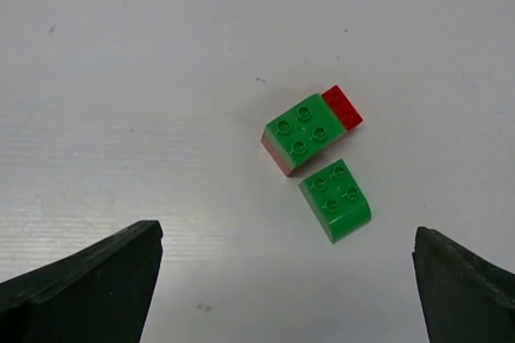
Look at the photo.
If an object at the centre and the green lego seen at <336, 199> were listed from left to right, would the green lego seen at <336, 199> be listed after or before the centre object?
Answer: after
If you swept your eyes down from the top edge of the picture, which of the green lego seen at <336, 199> or the green brick seen at <307, 128> would you come to first?
Answer: the green brick
